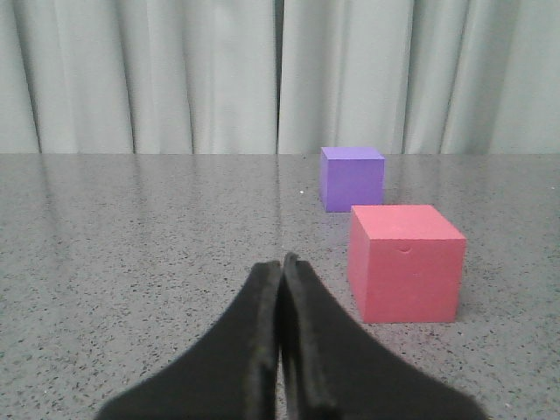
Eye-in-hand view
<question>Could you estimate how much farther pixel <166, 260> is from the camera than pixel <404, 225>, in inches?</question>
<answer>3.1</answer>
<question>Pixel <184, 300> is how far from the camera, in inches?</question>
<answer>12.2</answer>
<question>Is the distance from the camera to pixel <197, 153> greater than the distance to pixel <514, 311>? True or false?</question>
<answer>true</answer>
